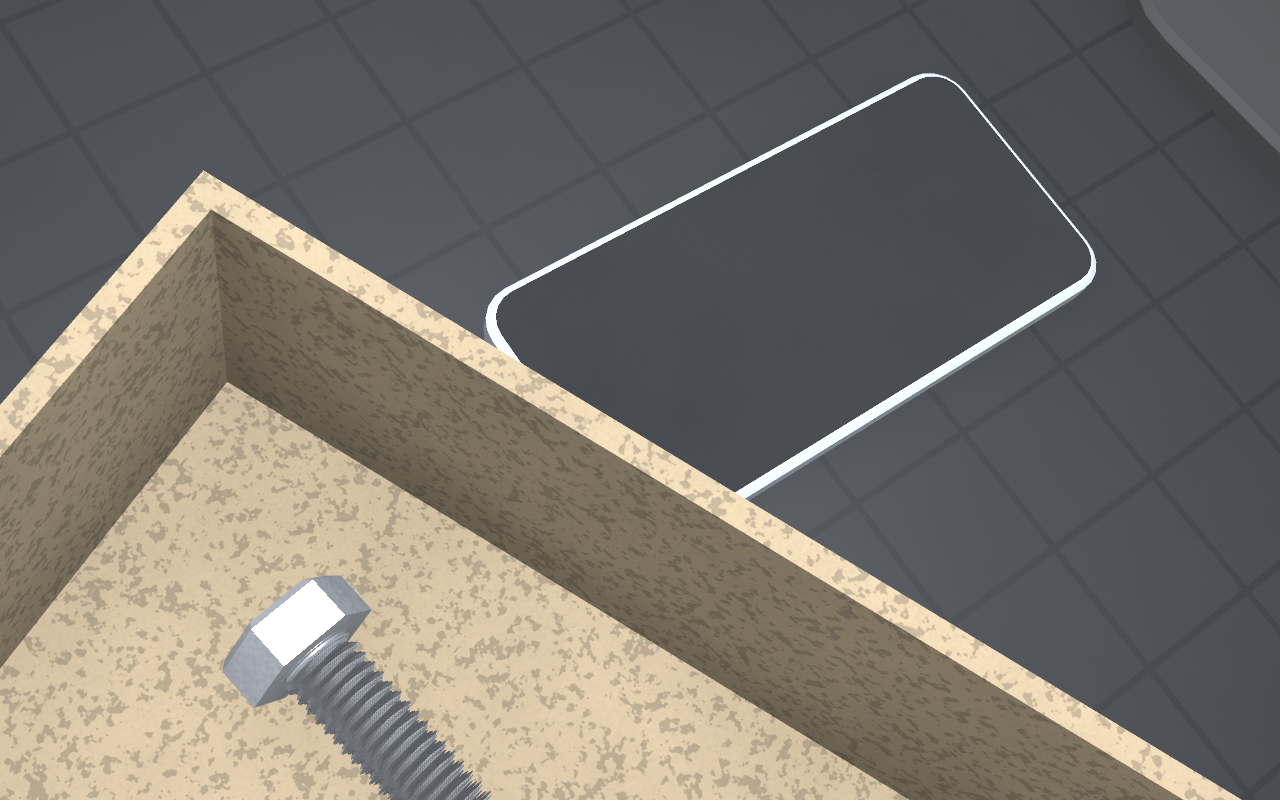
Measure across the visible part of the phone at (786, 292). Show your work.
True span: about 6.8 cm
Edges: (717, 179), (869, 425)
Span in pixels = sqrt((869 - 717)^2 + (425 - 179)^2) = 289 px
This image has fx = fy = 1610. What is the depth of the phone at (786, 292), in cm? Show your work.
Depth = focal length * true span / span in pixels = 1610 * 6.8 / 289 = 37.9 cm
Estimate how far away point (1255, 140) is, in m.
0.418
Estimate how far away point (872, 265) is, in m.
0.376
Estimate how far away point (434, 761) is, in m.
0.298
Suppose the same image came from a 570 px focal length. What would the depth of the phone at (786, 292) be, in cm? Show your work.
Depth = focal length * true span / span in pixels = 570 * 6.8 / 289 = 13.4 cm
